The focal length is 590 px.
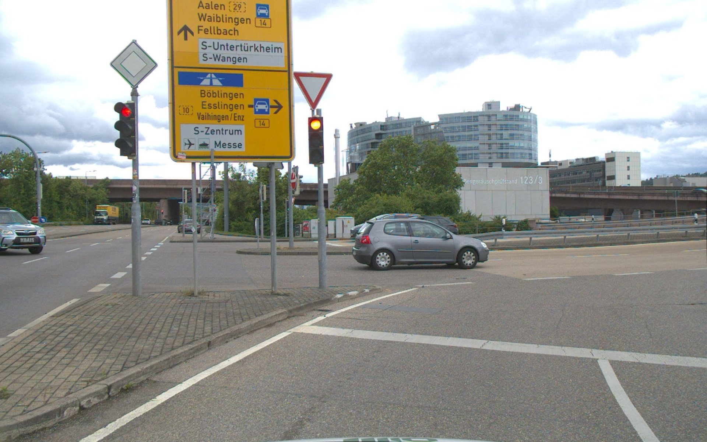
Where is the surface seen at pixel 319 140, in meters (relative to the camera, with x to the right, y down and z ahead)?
(-0.78, -1.45, 11.83)

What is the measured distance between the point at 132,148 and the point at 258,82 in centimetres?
252

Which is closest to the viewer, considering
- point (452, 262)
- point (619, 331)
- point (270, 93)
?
point (619, 331)

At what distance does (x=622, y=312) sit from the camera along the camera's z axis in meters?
9.46

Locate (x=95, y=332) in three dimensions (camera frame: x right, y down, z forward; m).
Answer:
(-3.12, 1.30, 7.04)

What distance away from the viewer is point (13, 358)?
582 cm

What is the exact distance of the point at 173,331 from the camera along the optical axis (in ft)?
23.6

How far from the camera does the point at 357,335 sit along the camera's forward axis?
300 inches

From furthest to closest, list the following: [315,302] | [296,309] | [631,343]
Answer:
[315,302], [296,309], [631,343]

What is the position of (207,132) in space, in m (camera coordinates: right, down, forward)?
(-2.77, -1.48, 10.84)

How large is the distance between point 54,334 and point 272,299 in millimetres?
3984

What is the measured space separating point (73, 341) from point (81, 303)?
4491mm

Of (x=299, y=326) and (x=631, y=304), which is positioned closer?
(x=299, y=326)

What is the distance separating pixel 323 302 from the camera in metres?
9.97

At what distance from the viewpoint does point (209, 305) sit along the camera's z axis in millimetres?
9485

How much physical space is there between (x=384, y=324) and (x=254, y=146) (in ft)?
14.5

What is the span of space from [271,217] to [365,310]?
48227 millimetres

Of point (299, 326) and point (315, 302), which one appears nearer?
point (299, 326)

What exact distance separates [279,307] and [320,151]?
365 cm

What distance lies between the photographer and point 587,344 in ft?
23.6

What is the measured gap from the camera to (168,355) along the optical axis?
237 inches

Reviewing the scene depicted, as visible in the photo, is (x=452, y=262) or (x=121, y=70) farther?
(x=452, y=262)

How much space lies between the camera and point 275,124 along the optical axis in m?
11.1
